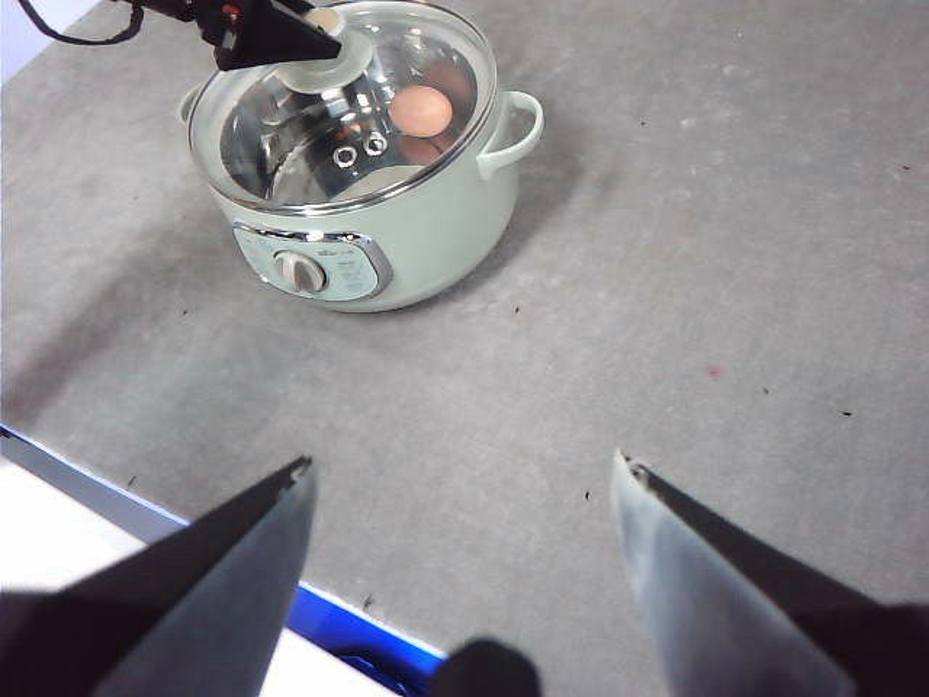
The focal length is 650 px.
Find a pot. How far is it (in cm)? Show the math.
Position in the image: (392, 233)
Edge pixels: (236, 239), (497, 77)
Span in the image = √((497 − 236)² + (239 − 77)²) = 307 px
Real span ≈ 22.6 cm
Distance = focal length × real span / span in the image = 650 × 22.6 / 307 = 47.9 cm
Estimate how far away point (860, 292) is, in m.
0.490
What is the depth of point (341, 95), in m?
0.545
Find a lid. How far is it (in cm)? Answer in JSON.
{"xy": [318, 131], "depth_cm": 55.8}
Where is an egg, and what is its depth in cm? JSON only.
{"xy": [423, 108], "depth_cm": 55.4}
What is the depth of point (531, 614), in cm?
40.9
